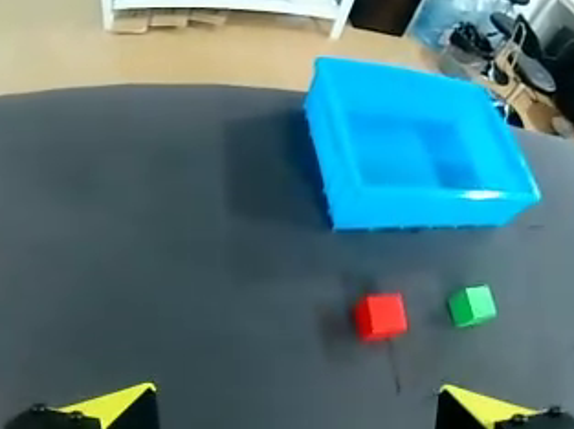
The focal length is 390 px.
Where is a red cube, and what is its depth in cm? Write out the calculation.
Position in the image: (382, 319)
Endpoints: (357, 321), (404, 312)
Size in pixels = √((404 − 357)² + (321 − 312)²) = 48 px
Actual size ≈ 3.8 cm
Depth = focal length × actual size ÷ size in pixels = 390 × 3.8 ÷ 48 = 30.9 cm
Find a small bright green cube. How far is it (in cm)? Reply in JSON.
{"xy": [472, 305], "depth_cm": 31.6}
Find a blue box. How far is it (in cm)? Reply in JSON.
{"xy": [415, 149], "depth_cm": 42.0}
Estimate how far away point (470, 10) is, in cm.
169.4
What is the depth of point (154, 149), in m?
0.340
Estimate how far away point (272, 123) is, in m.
0.390
